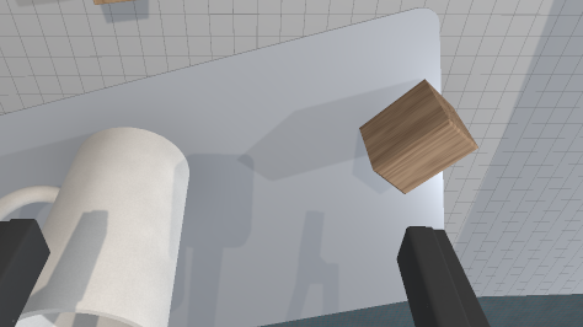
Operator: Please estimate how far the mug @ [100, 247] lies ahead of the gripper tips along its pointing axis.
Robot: About 4.6 centimeters.
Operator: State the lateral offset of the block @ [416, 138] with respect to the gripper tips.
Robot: 8.8 centimeters right.
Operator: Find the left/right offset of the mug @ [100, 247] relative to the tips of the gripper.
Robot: 6.2 centimeters left.
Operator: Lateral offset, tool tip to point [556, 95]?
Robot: 18.1 centimeters right.
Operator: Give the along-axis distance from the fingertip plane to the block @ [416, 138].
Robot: About 9.9 centimeters.
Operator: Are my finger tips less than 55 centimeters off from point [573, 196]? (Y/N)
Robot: Y.
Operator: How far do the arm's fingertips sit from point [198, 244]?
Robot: About 22.4 centimeters.
